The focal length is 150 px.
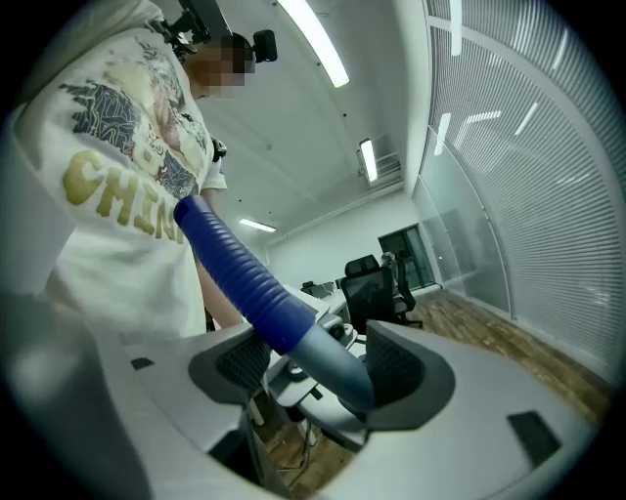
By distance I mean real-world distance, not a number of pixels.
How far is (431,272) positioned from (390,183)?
2728 millimetres

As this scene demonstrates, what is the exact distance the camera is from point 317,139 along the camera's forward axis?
8.314ft

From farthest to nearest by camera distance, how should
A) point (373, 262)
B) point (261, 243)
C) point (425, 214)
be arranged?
1. point (261, 243)
2. point (425, 214)
3. point (373, 262)

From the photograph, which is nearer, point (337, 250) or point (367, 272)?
point (367, 272)

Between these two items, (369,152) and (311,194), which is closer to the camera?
(369,152)

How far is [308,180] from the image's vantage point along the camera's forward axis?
11.745ft

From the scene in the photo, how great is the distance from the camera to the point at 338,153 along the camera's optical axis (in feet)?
9.812

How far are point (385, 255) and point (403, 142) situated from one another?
2266 mm

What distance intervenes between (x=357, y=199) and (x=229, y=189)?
3.323 meters

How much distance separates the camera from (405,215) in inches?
142.74

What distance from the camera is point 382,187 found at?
3.638 meters

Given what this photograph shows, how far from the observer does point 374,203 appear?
13.069 ft

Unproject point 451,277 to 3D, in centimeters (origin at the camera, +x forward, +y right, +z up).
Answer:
(232.5, 273.7, -55.9)

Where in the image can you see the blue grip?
[245, 273]

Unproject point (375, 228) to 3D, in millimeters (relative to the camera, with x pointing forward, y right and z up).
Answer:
(3967, 1679, 627)

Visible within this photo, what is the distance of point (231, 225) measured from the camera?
13.766 feet

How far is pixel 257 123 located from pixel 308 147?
3.686ft

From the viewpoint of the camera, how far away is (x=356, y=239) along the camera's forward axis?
4.168 meters
